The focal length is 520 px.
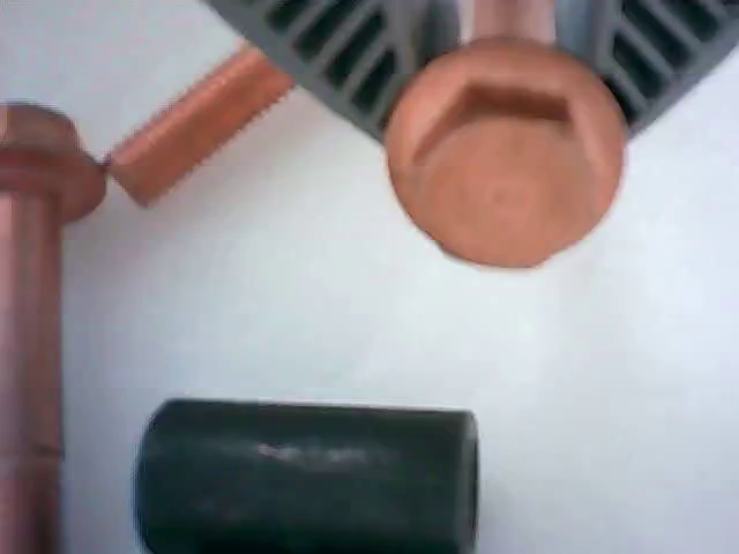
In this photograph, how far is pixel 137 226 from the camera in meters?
0.15

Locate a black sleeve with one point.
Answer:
(306, 476)
